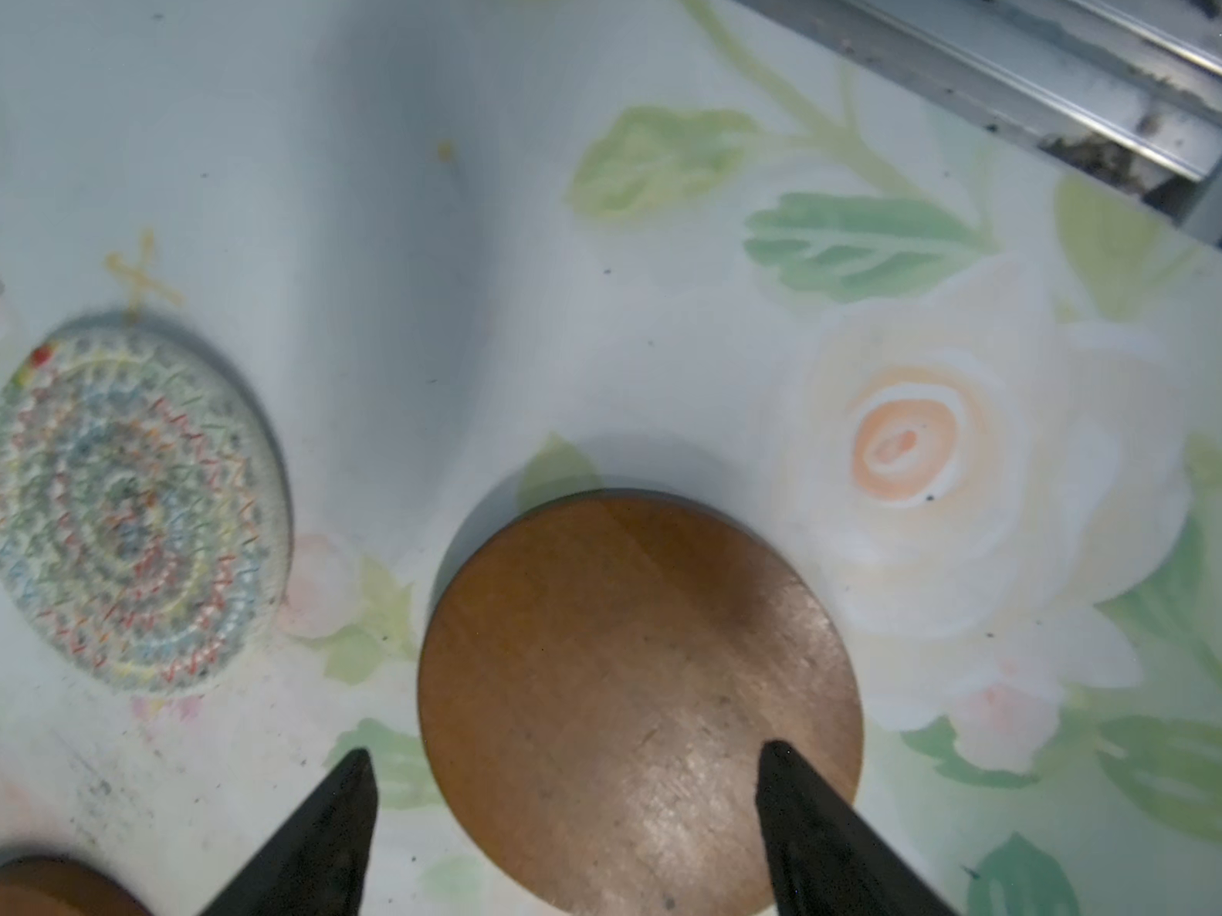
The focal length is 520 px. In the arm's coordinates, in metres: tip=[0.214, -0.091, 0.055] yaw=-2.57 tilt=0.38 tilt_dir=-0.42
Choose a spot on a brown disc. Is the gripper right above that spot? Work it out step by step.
Brown disc: pixel (634, 647)
Going straight down, the gripper lands at: (587, 669)
Offset right in the picture ≈ 0.011 m
Offset up in the picture ≈ 0.006 m
Picture right, in the arm's axes = (cos(yaw), sin(yaw)) = (cos(-2.57), sin(-2.57)) = (-0.841, -0.541)
Picture up, in the arm's axes = (-sin(yaw), cos(yaw)) = (0.541, -0.841)
Move = offset right × picture right + offset up × picture up = 0.011 × (-0.841, -0.541) + 0.006 × (0.541, -0.841) = (-0.006, -0.011) m
Target = tip + move = (0.214, -0.091) + (-0.006, -0.011) = (0.208, -0.102) m
Distance to move = √((-0.006)² + (-0.011)²) = 0.013 m
Lined up (within 0.02 m)? 0.013 < 0.02, so yes
